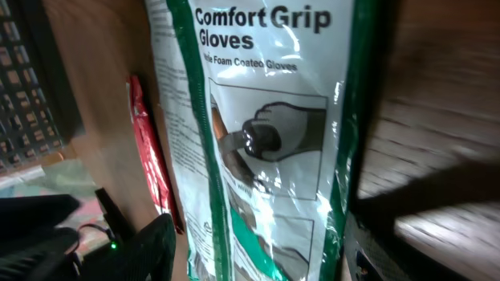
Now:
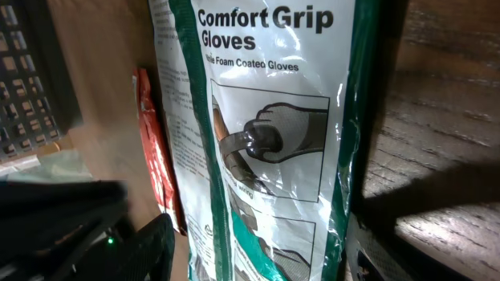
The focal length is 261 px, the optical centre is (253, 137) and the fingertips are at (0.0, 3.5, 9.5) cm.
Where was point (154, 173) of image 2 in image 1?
[149, 174]
